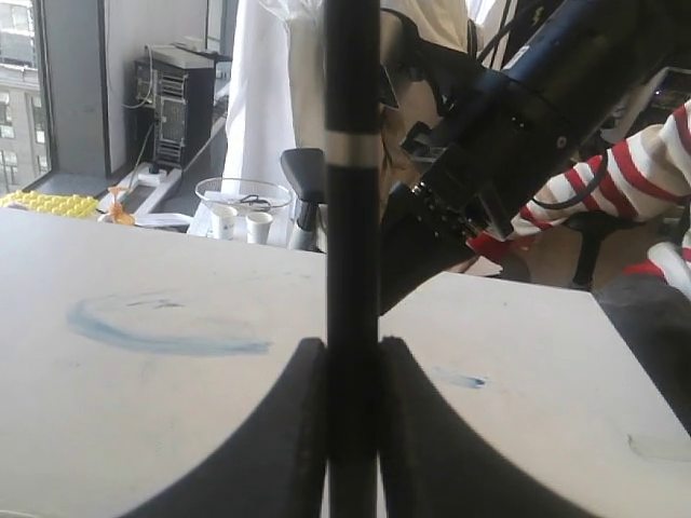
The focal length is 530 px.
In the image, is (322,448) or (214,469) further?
(322,448)

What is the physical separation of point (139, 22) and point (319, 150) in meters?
1.58

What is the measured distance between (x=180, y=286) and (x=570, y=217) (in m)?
0.92

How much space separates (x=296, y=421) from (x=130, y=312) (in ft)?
1.25

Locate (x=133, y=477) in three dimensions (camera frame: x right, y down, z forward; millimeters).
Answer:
(-117, 135, 298)

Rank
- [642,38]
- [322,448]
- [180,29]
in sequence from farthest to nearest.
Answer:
[180,29], [642,38], [322,448]

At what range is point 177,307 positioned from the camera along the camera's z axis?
442 millimetres

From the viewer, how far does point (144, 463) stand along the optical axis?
1.006 feet

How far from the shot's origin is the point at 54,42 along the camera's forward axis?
2.02 meters

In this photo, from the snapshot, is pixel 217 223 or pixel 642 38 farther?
pixel 217 223

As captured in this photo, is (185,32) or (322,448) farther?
(185,32)

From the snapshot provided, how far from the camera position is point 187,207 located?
216.5cm

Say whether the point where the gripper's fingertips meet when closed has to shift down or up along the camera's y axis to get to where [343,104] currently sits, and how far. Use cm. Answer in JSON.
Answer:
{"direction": "up", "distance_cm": 5.4}

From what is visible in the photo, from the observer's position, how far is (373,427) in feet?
0.33

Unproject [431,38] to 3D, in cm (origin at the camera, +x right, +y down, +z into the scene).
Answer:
(19.1, -43.6, 118.5)

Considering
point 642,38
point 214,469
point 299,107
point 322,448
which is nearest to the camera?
point 214,469

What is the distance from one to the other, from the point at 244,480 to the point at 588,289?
4.360 ft

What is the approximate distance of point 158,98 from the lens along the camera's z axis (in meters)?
2.33

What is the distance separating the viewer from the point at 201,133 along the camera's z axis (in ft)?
8.65

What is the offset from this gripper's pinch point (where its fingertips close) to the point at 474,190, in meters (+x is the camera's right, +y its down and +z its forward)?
(0.056, -0.052, 0.119)

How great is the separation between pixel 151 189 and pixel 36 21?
732 mm

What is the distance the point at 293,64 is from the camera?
1146 millimetres

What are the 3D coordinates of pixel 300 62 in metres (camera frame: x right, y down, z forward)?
(-0.096, -0.372, 1.146)

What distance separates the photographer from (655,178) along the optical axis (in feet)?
3.27

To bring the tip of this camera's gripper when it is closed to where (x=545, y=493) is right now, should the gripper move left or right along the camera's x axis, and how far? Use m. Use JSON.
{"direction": "right", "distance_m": 0.022}

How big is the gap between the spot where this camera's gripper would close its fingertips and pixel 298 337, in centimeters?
31.5

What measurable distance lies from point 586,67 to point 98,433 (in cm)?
33.5
